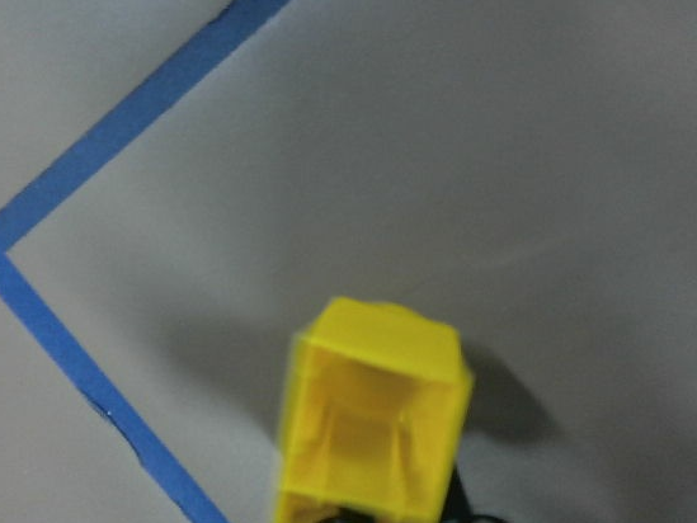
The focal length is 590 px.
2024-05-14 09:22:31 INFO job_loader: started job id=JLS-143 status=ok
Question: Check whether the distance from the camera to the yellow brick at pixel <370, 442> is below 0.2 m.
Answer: yes

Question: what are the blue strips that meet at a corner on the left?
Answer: tape

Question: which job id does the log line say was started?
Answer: JLS-143

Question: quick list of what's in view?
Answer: hollow yellow blocky object, blue tape, grey surface

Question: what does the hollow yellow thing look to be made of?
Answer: plastic

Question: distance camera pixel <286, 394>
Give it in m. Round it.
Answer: approximately 0.18 m

